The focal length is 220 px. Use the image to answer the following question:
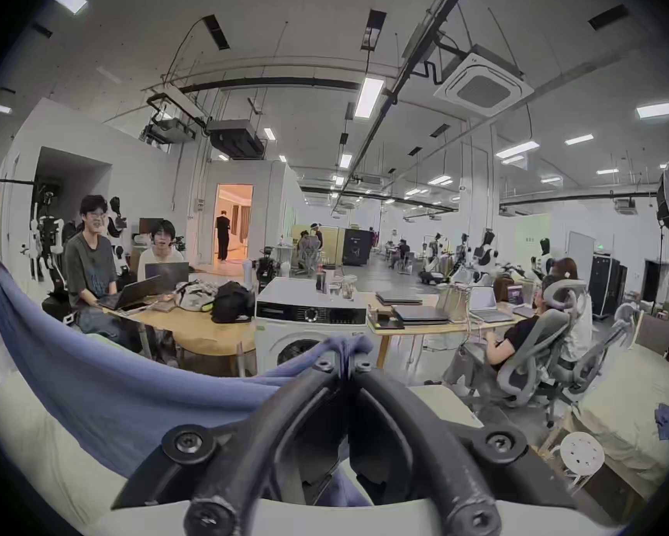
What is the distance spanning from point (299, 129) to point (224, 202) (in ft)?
12.65

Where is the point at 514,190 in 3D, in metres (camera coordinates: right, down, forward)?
(7.502, -3.162, 6.789)

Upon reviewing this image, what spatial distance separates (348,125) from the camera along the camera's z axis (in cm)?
656.9

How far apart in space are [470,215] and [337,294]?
224.12 inches

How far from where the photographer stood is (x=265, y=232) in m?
5.77

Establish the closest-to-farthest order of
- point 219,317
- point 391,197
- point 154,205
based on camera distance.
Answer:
point 219,317 → point 154,205 → point 391,197

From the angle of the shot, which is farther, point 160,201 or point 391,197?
point 391,197

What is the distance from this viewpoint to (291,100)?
516.1 centimetres

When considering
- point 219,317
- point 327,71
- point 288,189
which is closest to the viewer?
point 219,317

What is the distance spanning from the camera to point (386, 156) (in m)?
8.00

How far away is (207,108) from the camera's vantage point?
4.04 m

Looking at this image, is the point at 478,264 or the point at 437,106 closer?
the point at 478,264

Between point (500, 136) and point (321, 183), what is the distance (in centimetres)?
676.0

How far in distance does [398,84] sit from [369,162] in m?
5.72

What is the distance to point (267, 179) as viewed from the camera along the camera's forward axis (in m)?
5.56

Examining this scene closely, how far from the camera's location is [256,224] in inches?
223.91

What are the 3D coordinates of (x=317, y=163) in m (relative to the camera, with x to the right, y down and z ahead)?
(-0.678, -4.031, 7.882)

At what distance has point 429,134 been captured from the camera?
6340 millimetres

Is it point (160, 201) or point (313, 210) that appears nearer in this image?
point (160, 201)

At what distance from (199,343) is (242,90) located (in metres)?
6.48

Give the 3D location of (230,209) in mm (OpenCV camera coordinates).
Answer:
(-3125, -1707, 5958)

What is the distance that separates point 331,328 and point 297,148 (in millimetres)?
8281

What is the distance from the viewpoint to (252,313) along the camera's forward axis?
1.08 metres
